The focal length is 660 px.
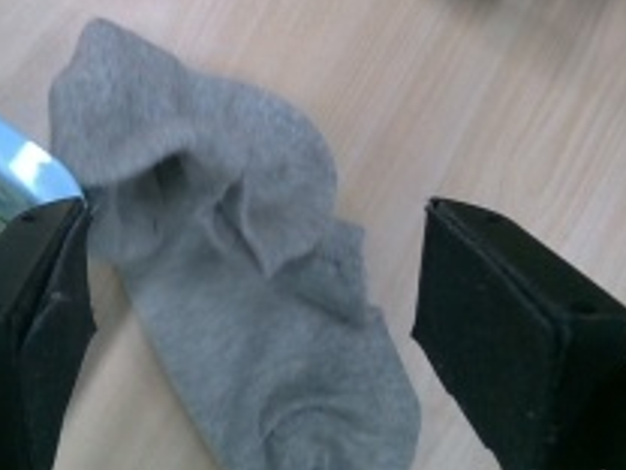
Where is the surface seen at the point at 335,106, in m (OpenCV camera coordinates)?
(0.008, -0.050, 0.258)

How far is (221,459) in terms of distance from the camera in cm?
21.3

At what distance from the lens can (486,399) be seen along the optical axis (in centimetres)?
9.1

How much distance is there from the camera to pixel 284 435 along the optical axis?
8.69 inches

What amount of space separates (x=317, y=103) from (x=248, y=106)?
38 mm

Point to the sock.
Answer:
(239,281)

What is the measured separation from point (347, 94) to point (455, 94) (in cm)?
4.6

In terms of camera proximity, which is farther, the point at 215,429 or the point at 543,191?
the point at 543,191

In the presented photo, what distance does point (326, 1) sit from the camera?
262 millimetres

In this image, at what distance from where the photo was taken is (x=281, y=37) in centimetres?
25.4

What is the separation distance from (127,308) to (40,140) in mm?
68

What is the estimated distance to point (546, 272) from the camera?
0.275 feet

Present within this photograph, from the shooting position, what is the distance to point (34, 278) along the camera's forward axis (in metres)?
0.07

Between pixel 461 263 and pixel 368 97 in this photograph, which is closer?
pixel 461 263

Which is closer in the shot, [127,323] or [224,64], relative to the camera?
[127,323]

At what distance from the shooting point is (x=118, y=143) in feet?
0.66

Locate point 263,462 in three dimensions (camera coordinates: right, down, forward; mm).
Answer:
(-17, 75, 219)

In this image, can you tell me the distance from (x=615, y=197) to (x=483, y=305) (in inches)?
8.88
